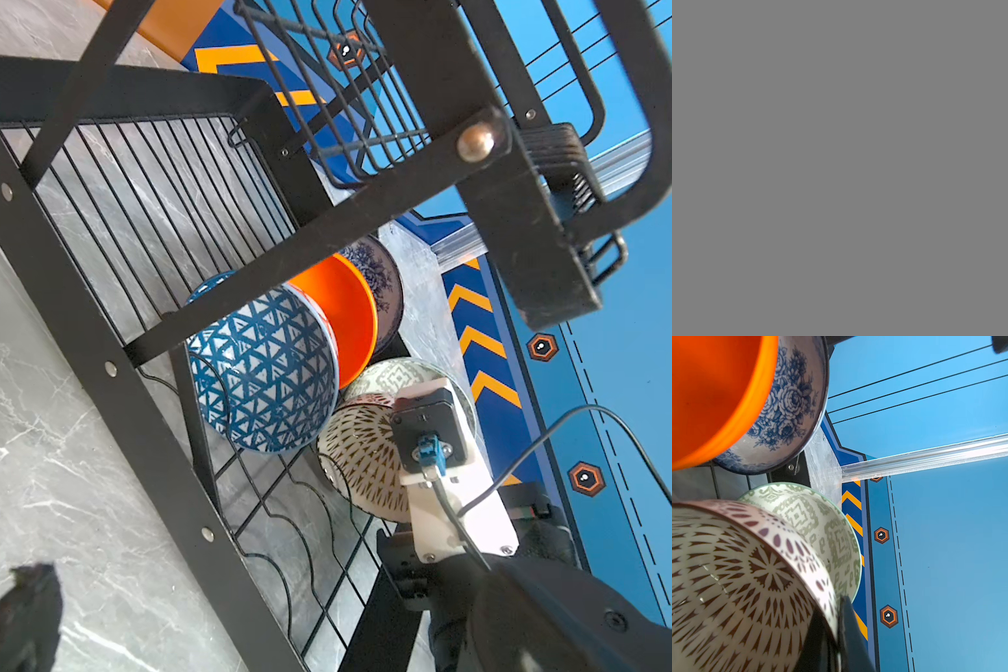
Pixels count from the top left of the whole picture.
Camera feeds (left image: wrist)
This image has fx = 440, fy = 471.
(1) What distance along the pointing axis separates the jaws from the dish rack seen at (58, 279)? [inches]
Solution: 5.8 in
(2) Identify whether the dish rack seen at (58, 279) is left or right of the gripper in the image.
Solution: left
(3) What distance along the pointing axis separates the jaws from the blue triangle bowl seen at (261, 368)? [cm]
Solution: 19.2 cm
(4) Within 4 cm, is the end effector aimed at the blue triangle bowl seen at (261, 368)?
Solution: no
